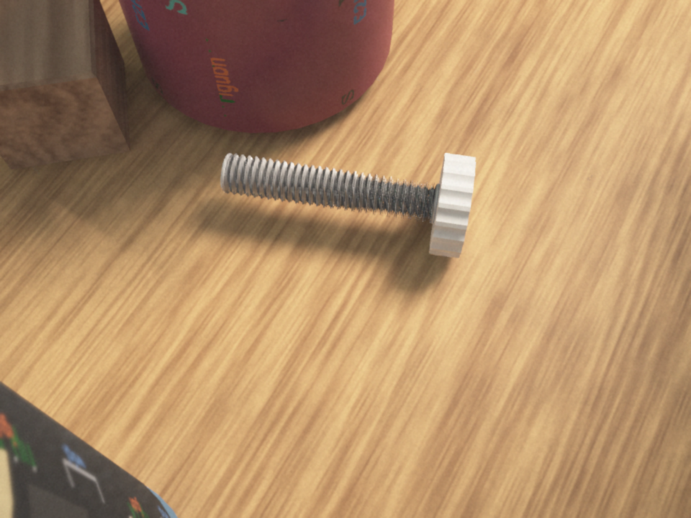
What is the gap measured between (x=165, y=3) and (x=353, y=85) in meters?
0.06

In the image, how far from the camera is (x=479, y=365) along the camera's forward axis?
0.20 metres

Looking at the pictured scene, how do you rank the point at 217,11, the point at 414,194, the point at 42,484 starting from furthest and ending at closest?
the point at 414,194 → the point at 217,11 → the point at 42,484

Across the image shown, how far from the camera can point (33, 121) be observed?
212mm

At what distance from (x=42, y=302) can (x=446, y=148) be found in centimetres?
13.0

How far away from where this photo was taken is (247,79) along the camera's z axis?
0.680ft

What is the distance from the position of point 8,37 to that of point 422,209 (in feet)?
0.41

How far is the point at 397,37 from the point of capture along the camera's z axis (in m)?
0.26

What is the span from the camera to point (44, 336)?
0.675ft

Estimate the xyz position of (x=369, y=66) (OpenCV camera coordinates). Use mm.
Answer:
(7, -60, 228)

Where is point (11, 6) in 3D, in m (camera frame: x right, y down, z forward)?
(-0.096, -0.073, 0.212)

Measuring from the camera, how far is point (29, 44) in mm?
205

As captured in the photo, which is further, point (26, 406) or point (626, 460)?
point (626, 460)

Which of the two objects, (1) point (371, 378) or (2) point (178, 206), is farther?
(2) point (178, 206)

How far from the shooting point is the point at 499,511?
0.18 m

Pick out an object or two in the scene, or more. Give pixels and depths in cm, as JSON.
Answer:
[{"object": "bolt", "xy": [364, 193], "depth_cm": 20.5}]

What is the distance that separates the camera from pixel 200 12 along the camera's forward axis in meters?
0.19

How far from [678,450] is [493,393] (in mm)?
49
